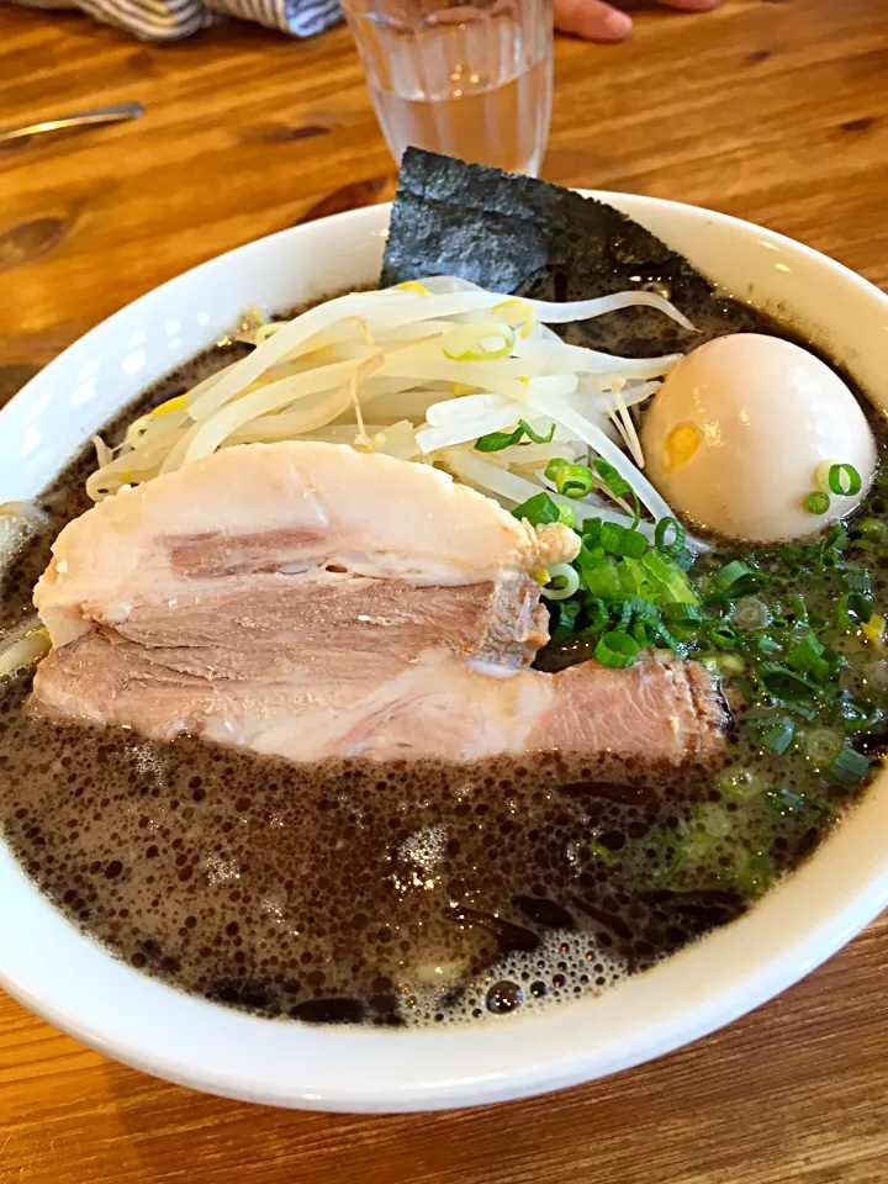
Measured across, the soft boiled egg at (755,439) comes to 4.3 centimeters.
Of the soft boiled egg at (755,439) and the nori seaweed sheet at (546,252), the camera is closer to the soft boiled egg.
At full length, the chashu pork slice at (339,620) measures close to 13.5 centimeters.
Measured in 3D, the distance from the nori seaweed sheet at (546,252) to the soft boiled egg at (755,439) is 8.5 centimeters.
The camera is separated from the chopped green onion at (512,438) by 29.0 centimeters.
In this image, the depth of the chashu pork slice at (339,620) is roughly 27.0 centimeters.
